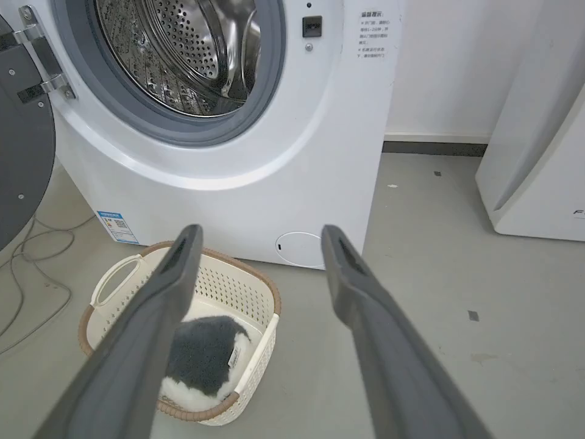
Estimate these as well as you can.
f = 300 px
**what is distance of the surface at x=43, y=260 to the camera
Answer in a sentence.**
It's 29.6 inches away.

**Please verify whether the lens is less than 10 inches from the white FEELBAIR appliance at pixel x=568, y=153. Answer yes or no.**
no

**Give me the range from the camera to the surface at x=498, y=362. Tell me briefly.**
About 21.6 inches.

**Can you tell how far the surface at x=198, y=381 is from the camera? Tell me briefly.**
Depth: 16.5 inches.

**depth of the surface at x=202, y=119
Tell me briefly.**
Looks like 19.7 inches.

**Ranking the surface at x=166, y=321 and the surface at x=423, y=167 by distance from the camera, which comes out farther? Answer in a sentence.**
The surface at x=423, y=167 is further away.

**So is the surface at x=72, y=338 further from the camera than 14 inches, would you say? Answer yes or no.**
yes

